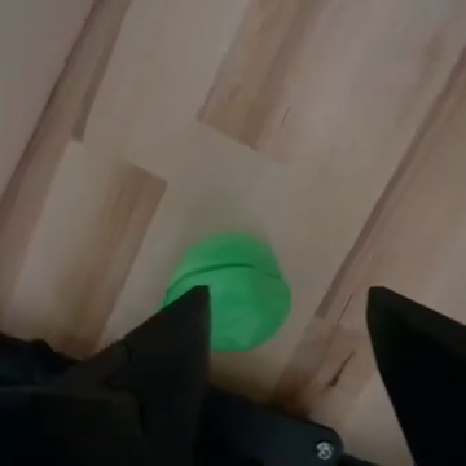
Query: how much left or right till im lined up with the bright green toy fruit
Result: Left: 0.02 m
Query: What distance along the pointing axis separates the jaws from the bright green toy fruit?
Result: 0.05 m
